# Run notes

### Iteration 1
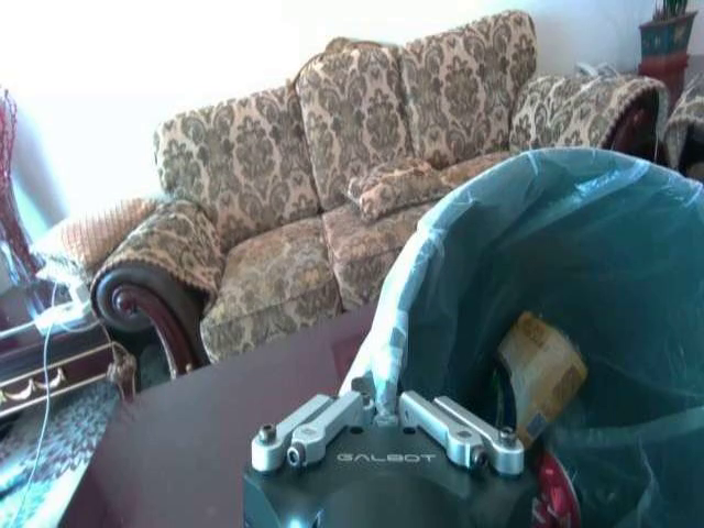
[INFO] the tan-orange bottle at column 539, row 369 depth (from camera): 27 cm
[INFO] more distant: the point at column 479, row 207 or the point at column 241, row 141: The point at column 241, row 141

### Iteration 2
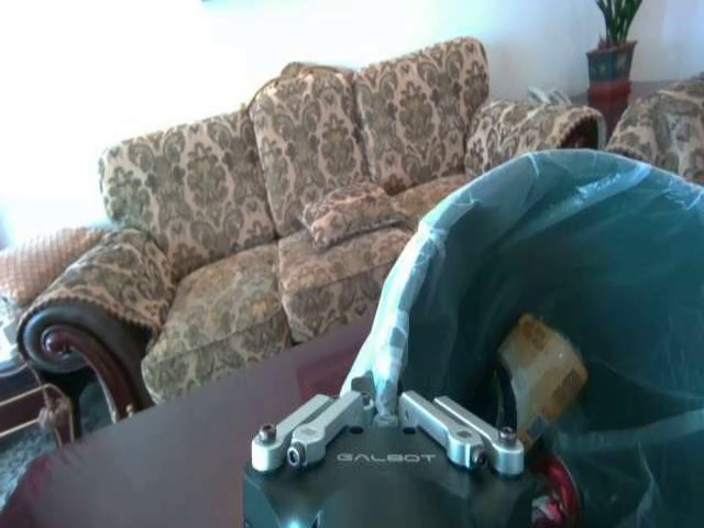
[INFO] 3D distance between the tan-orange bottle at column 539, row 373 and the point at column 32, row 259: 200 cm
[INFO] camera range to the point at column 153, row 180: 169 cm
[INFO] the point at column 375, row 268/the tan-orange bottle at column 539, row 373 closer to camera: The tan-orange bottle at column 539, row 373

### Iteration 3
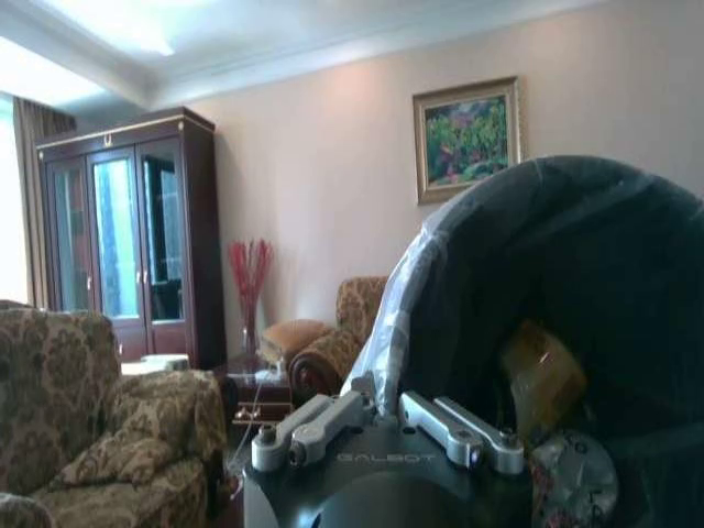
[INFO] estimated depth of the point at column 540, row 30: 264 cm
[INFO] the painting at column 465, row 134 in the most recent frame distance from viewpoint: 275 cm
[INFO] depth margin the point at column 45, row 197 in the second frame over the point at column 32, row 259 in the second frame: 34 cm
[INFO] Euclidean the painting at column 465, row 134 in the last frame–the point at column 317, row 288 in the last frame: 152 cm
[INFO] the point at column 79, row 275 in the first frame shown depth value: 148 cm
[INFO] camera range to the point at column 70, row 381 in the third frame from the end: 140 cm
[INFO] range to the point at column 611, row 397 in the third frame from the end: 27 cm
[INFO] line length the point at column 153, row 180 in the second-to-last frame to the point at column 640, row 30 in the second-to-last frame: 309 cm
